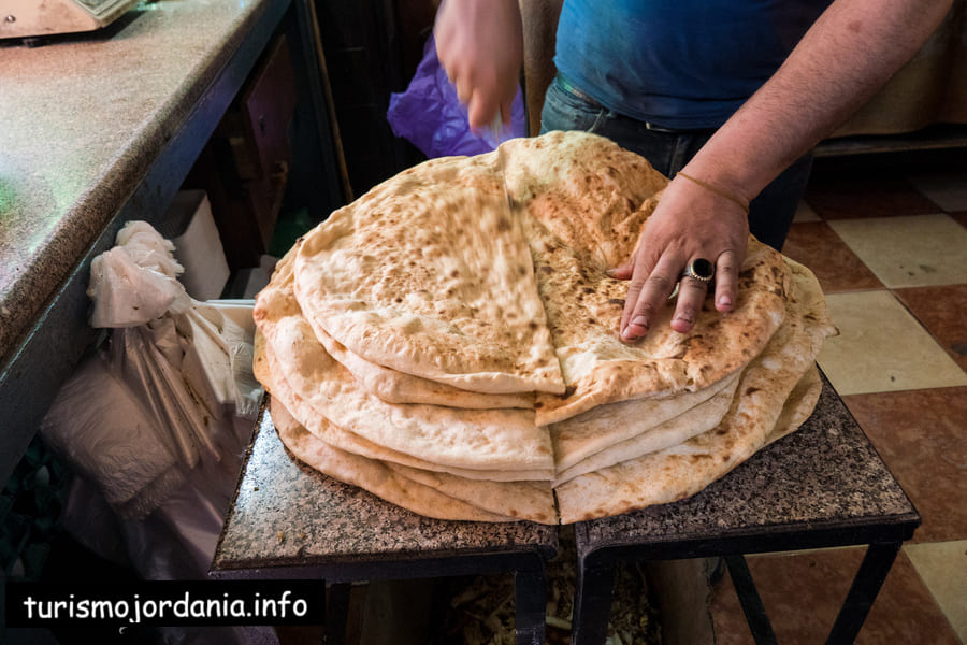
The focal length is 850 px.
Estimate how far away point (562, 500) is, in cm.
67.4
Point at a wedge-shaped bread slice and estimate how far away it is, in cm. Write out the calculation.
Position in the image: (432, 280)
Opposite edges: (329, 217), (563, 383)
Size in the image = √((563 − 329)² + (383 − 217)²) = 287 px
True size ≈ 26.3 cm
Depth = focal length × true size / size in the image = 850 × 26.3 / 287 = 77.9 cm
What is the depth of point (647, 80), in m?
1.002
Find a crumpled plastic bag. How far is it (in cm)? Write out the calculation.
Position in the image: (152, 378)
Opposite edges: (136, 518), (164, 241)
Size in the image = √((164 − 136)² + (518 − 241)²) = 278 px
True size ≈ 27.6 cm
Depth = focal length × true size / size in the image = 850 × 27.6 / 278 = 84.4 cm
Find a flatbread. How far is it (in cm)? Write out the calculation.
Position in the image: (589, 302)
Opposite edges: (516, 139), (703, 388)
Size in the image = √((703 − 516)² + (388 − 139)²) = 311 px
True size ≈ 29.0 cm
Depth = focal length × true size / size in the image = 850 × 29.0 / 311 = 79.3 cm
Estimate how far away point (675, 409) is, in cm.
68.5
